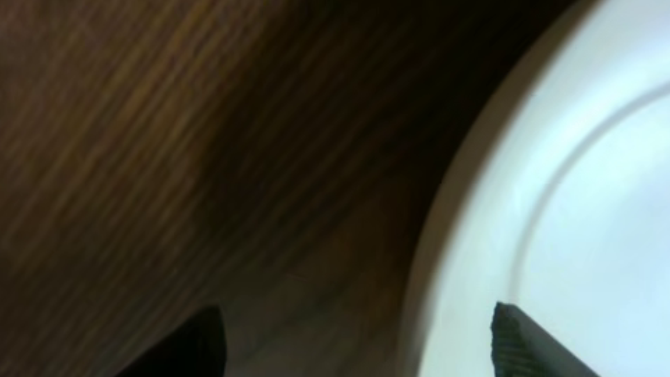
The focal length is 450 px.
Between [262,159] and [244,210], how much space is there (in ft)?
0.043

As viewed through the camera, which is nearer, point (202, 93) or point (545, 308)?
point (202, 93)

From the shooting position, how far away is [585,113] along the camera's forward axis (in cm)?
10.8

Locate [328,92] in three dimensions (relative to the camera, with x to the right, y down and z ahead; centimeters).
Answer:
(-0.2, -2.2, 10.4)

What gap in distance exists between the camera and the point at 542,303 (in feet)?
0.399

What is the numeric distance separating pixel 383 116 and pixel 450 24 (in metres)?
0.027

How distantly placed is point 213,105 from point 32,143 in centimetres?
4.0

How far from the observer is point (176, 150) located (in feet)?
0.340

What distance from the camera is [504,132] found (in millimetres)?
107

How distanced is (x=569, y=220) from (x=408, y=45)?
6.2 cm

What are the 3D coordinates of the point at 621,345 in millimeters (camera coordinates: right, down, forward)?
(82, 45, 128)

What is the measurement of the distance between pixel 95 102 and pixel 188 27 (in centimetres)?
2.6

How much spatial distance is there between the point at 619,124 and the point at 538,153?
0.023 metres

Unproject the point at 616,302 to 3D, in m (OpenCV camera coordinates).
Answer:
(0.078, 0.032, 0.124)

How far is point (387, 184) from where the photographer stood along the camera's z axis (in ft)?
0.365

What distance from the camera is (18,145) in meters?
0.099

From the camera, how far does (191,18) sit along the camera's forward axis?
97 mm

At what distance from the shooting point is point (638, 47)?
10.5 centimetres

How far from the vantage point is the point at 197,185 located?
10.6 cm
